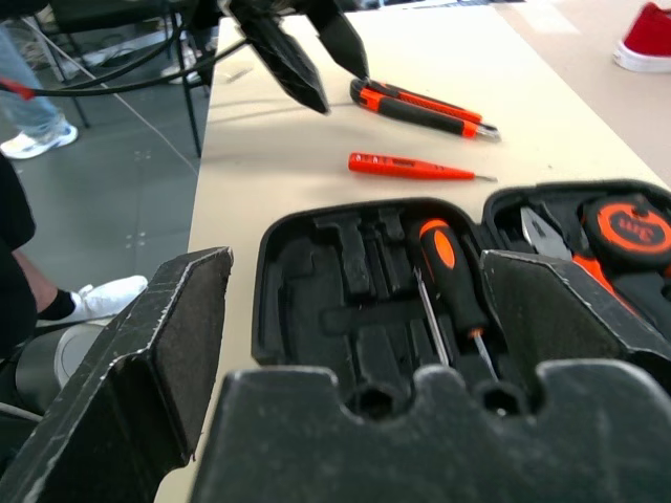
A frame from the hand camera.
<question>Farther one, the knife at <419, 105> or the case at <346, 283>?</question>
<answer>The knife</answer>
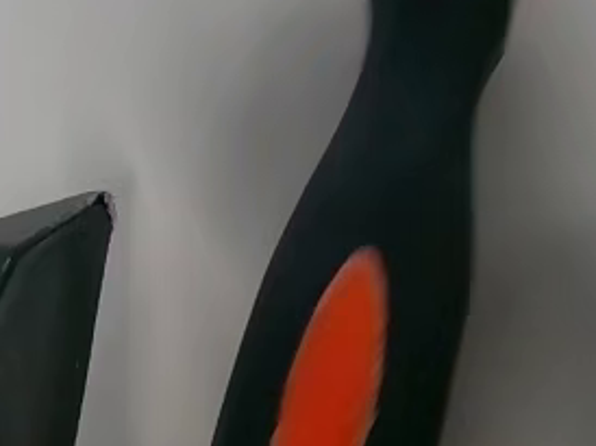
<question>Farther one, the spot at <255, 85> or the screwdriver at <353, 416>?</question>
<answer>The spot at <255, 85></answer>
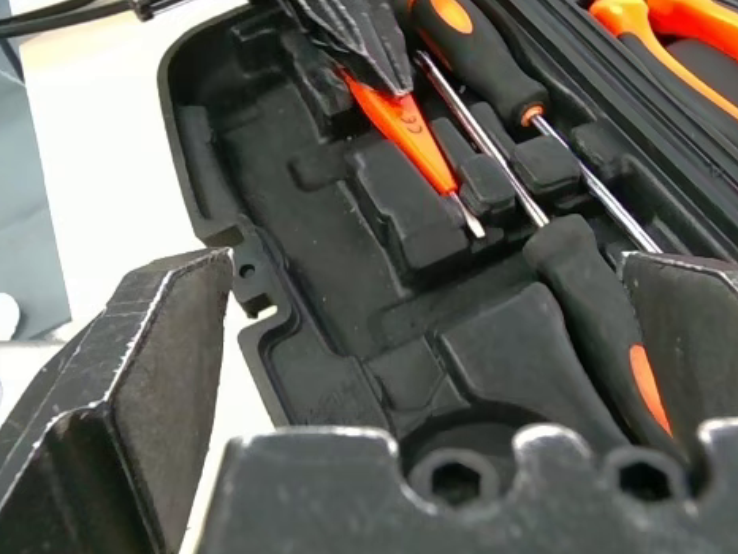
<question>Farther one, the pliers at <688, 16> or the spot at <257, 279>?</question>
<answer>The pliers at <688, 16></answer>
